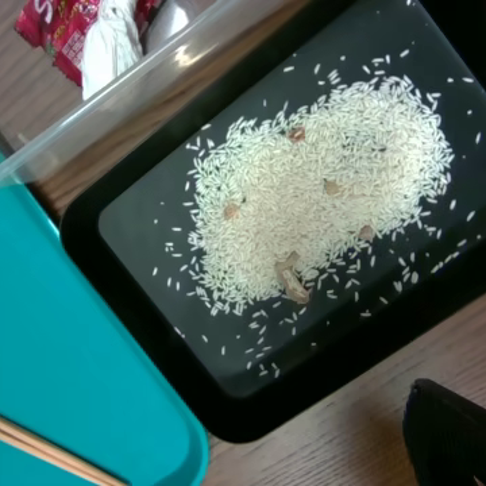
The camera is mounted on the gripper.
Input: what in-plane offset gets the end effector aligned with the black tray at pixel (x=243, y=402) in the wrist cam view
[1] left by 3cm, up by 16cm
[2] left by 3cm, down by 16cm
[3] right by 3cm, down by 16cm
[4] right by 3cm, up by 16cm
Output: 3
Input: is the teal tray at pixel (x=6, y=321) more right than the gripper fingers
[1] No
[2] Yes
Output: 1
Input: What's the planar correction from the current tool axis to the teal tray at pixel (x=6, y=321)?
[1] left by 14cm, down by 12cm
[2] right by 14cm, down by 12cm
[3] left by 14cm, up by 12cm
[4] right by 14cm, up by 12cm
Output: 1
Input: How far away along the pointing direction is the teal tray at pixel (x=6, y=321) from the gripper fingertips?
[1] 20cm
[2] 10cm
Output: 1
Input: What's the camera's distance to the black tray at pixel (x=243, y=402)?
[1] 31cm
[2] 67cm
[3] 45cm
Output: 1
